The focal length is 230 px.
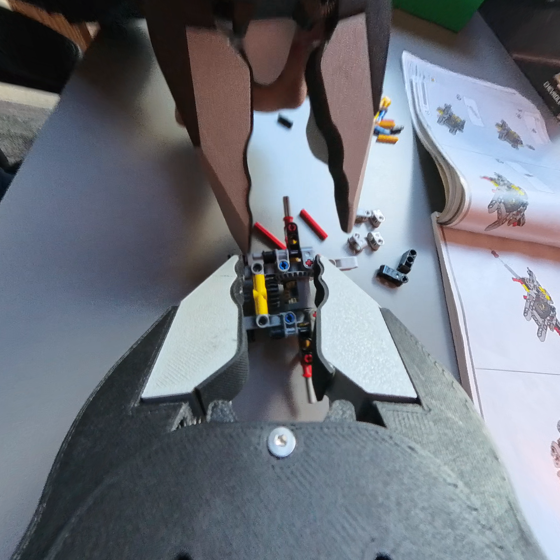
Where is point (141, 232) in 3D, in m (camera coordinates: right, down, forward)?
(-0.098, -0.033, 0.166)

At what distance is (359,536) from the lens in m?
0.038

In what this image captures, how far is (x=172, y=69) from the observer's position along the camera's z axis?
0.096m

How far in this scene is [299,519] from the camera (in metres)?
0.040

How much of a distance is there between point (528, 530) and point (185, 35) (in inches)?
6.75

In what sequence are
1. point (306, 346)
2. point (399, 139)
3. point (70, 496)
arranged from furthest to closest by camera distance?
point (399, 139), point (306, 346), point (70, 496)

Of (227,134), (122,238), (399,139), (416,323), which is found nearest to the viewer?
(227,134)

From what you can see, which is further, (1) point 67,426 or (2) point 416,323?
(2) point 416,323

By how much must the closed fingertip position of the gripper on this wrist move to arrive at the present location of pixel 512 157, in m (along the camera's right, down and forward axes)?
(0.255, -0.120, 0.105)

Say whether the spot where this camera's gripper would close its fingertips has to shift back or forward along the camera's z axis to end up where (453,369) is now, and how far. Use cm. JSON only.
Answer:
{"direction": "forward", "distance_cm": 2.5}

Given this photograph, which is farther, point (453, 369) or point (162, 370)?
point (453, 369)

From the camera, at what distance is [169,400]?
0.062 metres

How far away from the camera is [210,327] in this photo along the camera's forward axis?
0.083 m

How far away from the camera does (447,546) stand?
3.8cm

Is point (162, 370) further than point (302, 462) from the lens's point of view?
Yes

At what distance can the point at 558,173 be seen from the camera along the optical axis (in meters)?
0.247

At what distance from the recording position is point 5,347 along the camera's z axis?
12.9 centimetres

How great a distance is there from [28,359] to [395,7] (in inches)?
23.35

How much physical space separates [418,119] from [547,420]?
1.000 ft

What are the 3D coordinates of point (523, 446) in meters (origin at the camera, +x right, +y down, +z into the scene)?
(0.169, 0.116, 0.163)

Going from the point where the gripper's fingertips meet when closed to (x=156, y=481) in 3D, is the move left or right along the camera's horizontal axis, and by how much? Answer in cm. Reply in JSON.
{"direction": "left", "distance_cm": 2.3}

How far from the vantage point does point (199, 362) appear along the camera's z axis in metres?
0.071

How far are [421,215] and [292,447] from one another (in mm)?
240

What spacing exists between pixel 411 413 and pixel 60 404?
168 millimetres

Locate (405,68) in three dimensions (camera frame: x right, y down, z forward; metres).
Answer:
(0.162, -0.273, 0.304)

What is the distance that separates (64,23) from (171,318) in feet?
2.404

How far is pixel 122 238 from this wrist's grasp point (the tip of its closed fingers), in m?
0.110
